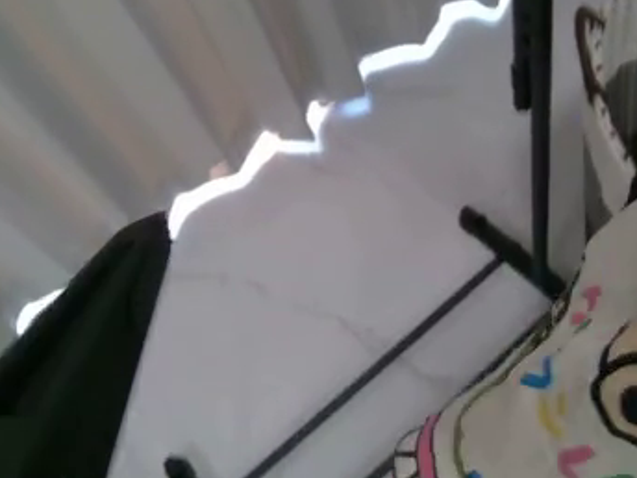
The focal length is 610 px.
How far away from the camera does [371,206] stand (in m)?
1.27

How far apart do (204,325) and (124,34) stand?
56.1cm

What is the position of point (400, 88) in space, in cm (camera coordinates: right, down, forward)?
(20.1, -36.4, 144.1)

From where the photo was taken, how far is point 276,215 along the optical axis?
51.75 inches

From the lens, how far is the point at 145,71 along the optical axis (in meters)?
1.09

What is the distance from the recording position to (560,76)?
132.6 cm

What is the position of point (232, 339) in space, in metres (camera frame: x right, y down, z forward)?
(-0.167, 0.199, 1.181)

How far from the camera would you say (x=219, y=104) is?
123.3cm

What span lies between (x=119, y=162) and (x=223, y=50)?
295 mm

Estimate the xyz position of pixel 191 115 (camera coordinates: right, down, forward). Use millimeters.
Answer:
(-249, -244, 1201)

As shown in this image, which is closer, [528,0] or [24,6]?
[528,0]

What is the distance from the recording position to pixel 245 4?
1.13 metres

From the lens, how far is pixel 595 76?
0.70 m

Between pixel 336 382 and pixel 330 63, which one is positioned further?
pixel 330 63

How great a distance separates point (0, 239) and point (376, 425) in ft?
2.51

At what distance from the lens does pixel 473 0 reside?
1.47m

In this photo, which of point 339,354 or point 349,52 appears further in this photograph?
point 349,52

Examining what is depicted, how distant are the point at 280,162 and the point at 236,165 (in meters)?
0.11

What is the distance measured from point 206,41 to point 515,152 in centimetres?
67.2

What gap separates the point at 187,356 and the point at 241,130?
19.30 inches

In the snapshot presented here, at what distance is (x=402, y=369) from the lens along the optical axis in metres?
1.06

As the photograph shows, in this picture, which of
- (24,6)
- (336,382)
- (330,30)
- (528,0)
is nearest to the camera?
(528,0)

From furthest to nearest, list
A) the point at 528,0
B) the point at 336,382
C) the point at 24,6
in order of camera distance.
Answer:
the point at 336,382
the point at 24,6
the point at 528,0
